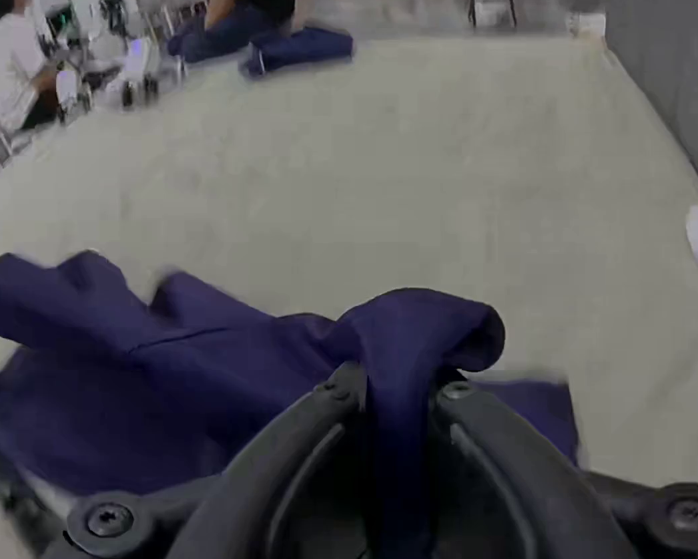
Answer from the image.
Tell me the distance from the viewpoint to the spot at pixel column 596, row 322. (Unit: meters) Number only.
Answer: 0.271
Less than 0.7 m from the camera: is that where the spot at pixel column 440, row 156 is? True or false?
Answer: True
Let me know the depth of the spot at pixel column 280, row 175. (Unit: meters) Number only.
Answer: 0.508
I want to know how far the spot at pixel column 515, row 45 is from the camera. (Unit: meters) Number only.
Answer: 0.718
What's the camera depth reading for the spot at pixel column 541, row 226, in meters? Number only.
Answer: 0.351
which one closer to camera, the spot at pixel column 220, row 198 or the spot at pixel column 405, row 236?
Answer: spot at pixel column 405, row 236
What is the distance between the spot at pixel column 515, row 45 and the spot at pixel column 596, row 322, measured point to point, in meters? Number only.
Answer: 0.764
